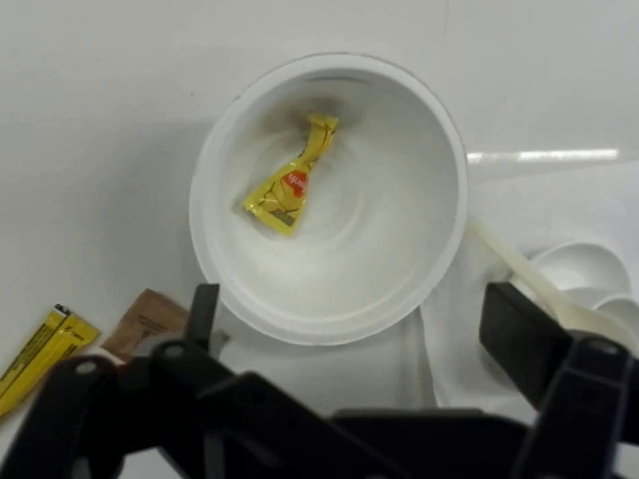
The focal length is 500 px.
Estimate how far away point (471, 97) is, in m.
0.321
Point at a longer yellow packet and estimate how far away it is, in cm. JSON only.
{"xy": [17, 381], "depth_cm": 29.2}
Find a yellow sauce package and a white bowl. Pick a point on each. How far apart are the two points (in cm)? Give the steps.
Yellow sauce package: pixel (291, 186), depth: about 29.7 cm
White bowl: pixel (386, 202), depth: about 31.3 cm
Difference across the image: about 6.2 cm
Depth difference = 31.3 - 29.7 = 1.6 cm
Straight-line distance = sqrt(difference across the image^2 + depth difference^2) = sqrt(6.2^2 + 1.6^2) = 6.4 cm
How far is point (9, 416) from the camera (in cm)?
29.7
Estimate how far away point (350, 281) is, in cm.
30.8
